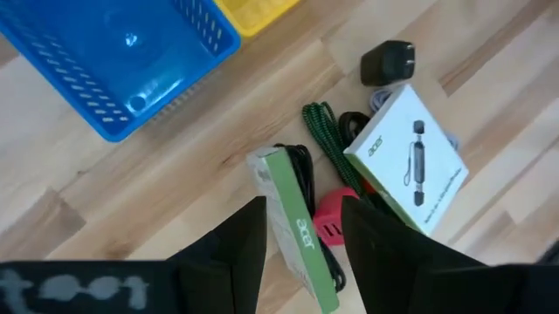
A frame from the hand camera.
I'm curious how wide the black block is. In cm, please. 4.9
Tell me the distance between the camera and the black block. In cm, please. 24.2
